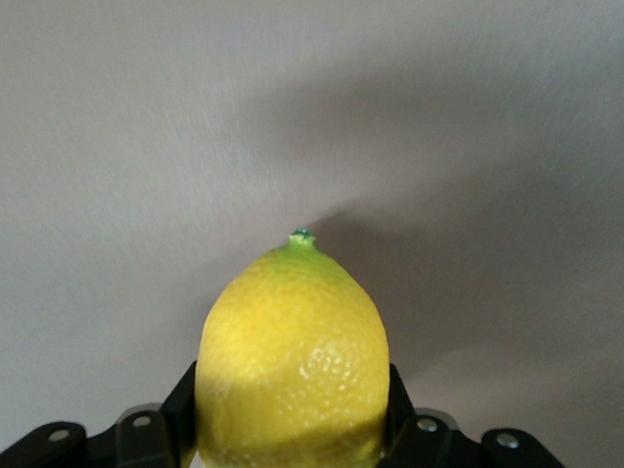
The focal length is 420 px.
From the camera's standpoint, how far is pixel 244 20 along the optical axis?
16.0cm

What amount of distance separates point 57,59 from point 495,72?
173 millimetres

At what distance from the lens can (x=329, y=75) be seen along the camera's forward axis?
0.162 m

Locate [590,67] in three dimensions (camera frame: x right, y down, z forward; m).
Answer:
(0.104, -0.062, 0.153)

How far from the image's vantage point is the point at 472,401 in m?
0.187

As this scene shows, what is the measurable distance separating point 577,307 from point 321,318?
12.0cm

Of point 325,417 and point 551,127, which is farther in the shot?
point 551,127

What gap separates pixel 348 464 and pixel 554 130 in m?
0.141

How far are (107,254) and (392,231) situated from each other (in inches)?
4.94

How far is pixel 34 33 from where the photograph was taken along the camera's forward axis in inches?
6.60

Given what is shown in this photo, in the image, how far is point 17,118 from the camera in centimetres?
17.6

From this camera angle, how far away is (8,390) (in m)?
0.207

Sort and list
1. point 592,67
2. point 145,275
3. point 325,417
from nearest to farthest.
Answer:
point 325,417 → point 592,67 → point 145,275

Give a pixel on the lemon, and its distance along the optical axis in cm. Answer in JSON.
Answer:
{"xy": [294, 373], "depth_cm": 11.8}

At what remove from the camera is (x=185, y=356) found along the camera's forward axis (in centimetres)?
19.4

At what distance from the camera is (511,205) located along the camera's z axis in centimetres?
16.6

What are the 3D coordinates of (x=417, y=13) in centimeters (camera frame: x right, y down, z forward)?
(3.9, -8.2, 15.4)
